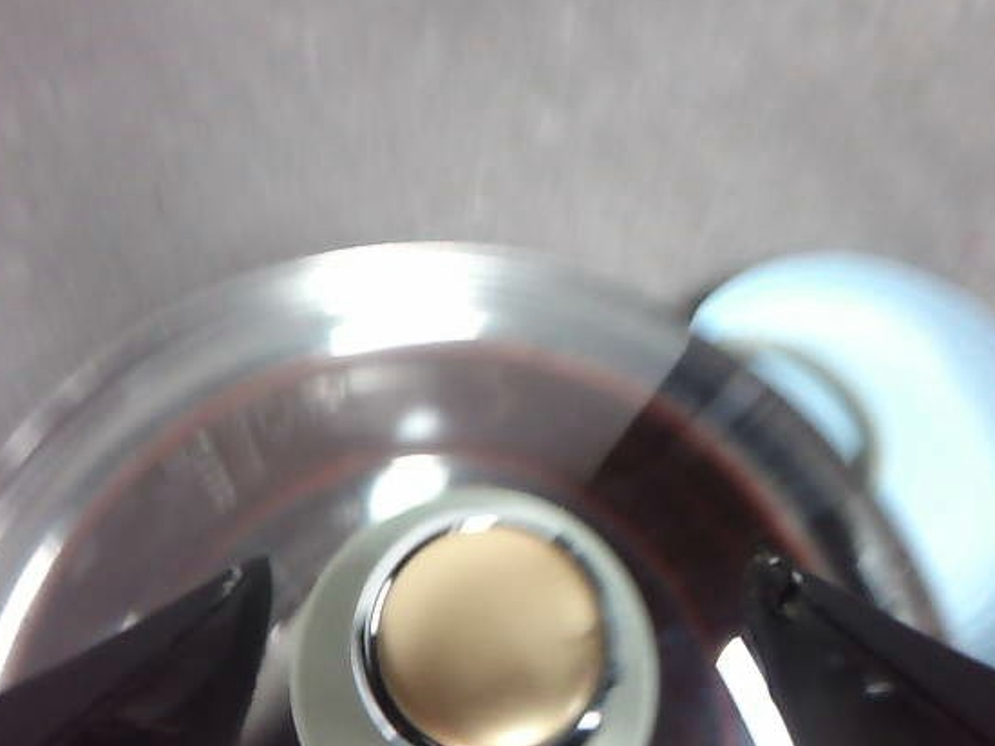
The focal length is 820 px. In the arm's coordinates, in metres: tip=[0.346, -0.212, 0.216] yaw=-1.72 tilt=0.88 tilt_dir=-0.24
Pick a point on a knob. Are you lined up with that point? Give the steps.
Knob: at (483, 674)
Going straight down, the gripper lands at: (508, 586)
Offset right in the image ≈ -0.004 m
Offset up in the image ≈ -0.015 m
Image right, in the arm's axes = (cos(yaw), sin(yaw)) = (cos(-1.72), sin(-1.72)) = (-0.149, -0.989)
Image up, in the arm's axes = (-sin(yaw), cos(yaw)) = (0.989, -0.149)
Move = offset right × image right + offset up × image up = -0.004 × (-0.149, -0.989) + (-0.015) × (0.989, -0.149) = (-0.014, 0.006) m
New position = tip + move = (0.346, -0.212) + (-0.014, 0.006) = (0.332, -0.206) m
Distance to move = √((-0.014)² + 0.006²) = 0.015 m
Lined up (within 0.02 m)? 0.015 < 0.02, so yes
